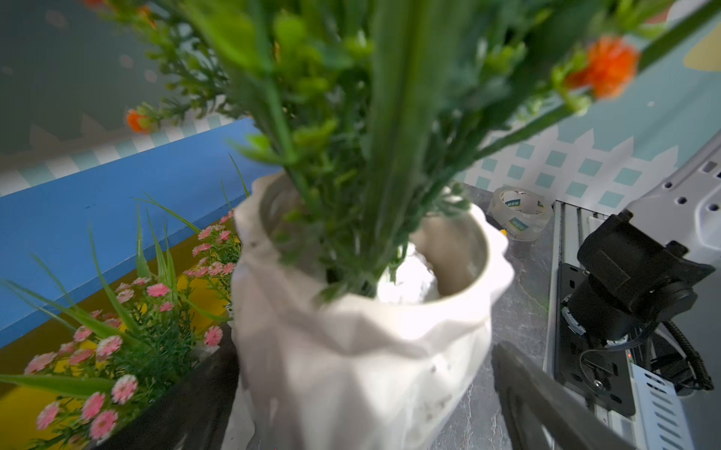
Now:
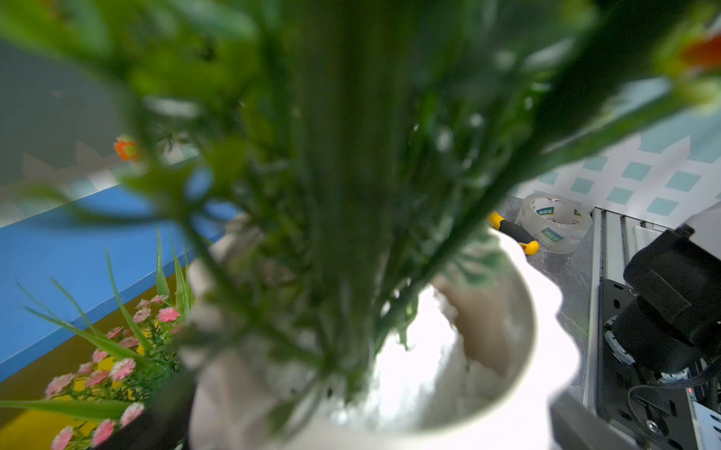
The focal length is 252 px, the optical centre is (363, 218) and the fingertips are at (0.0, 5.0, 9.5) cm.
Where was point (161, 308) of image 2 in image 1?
[147, 286]
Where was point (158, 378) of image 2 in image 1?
[144, 357]
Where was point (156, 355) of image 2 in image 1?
[145, 331]
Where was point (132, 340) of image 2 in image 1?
[114, 321]
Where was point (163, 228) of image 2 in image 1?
[143, 213]
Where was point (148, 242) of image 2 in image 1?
[127, 226]
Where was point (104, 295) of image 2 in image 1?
[88, 275]
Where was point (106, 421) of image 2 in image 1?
[95, 394]
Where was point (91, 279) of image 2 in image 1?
[75, 256]
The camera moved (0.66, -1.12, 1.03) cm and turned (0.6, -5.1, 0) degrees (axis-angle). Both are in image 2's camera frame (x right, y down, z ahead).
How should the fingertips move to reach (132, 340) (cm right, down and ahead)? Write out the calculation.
Match in image 1: (114, 321)
Lens distortion: small
With the camera's turn undone = (114, 321) rotated by (-0.6, 5.1, 0) degrees = (154, 316)
Shift in y = 316 - 340 = -24 px
Pixels from centre = 316 - 218 = 98 px
Depth = (focal length * move down - pixels from centre * move ahead) / shift = (252 * (-1.12) - 98 * 1.03) / (-24) = (-282.24 - 100.94) / (-24) = -383.18 / (-24) = 16.0 cm
Right of the camera ~ -14.7 cm
Down from the camera ~ 7.3 cm
Offset = (right, down, depth) - fingertips = (-14.7, 7.3, 16.0) - (0.0, 5.0, 9.5) = (-14.7, 2.3, 6.5) cm
Is that point where the fingertips would close? no
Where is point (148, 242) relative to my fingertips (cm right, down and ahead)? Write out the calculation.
Match in image 1: (127, 226)
Lens distortion: small, but non-square pixels can throw off triangulation
Depth ~ 24.2 cm
Right of the camera ~ -20.8 cm
Down from the camera ~ 2.2 cm
Offset = (right, down, depth) - fingertips = (-20.8, 2.2, 24.2) - (0.0, 5.0, 9.5) = (-20.8, -2.8, 14.7) cm
Is that point where the fingertips would close? no
